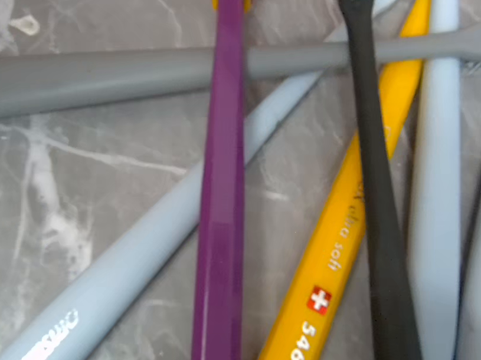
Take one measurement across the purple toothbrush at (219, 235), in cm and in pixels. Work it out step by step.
Actual size: about 1.1 cm
Edges: (199, 235), (243, 236)
Size in pixels = sqrt((243 - 199)^2 + (236 - 235)^2) = 44 px
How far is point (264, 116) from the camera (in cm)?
11.6
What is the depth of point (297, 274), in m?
0.10
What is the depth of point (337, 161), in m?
0.12
